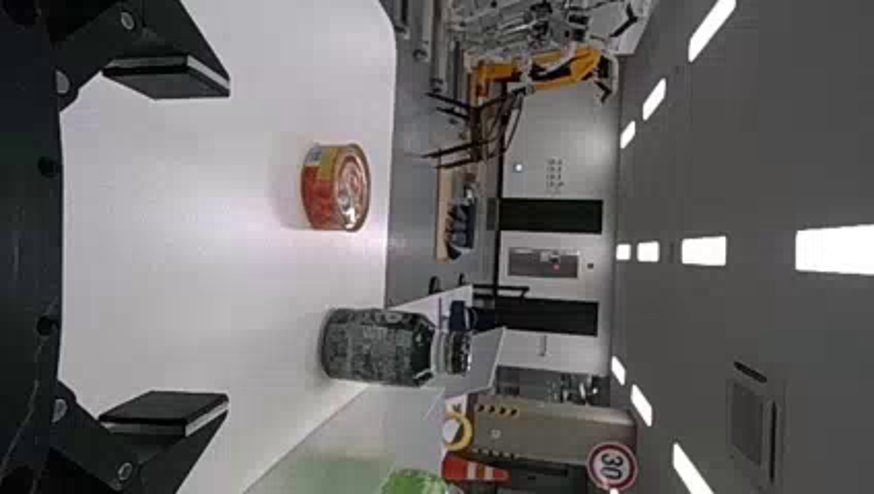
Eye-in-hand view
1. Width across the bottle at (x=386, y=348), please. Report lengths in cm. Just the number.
6.1
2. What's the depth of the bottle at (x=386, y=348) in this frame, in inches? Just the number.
15.2
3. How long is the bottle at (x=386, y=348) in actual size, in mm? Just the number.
133
